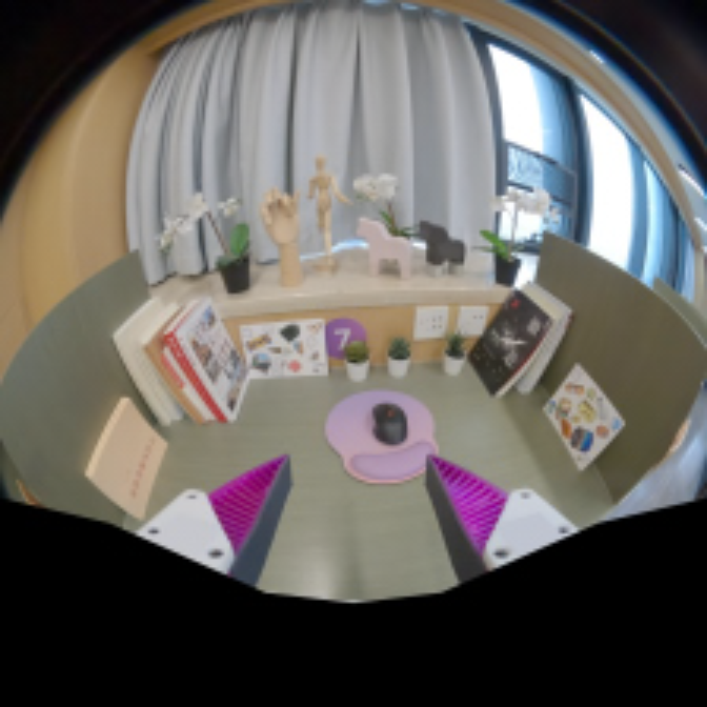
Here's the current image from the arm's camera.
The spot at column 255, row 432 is 0 cm above the tabletop.
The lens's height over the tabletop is 45 cm.
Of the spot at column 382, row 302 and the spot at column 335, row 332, the spot at column 382, row 302 is higher.
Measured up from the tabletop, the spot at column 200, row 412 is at 4 cm.
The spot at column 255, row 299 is 21 cm above the tabletop.
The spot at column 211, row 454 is 0 cm above the tabletop.
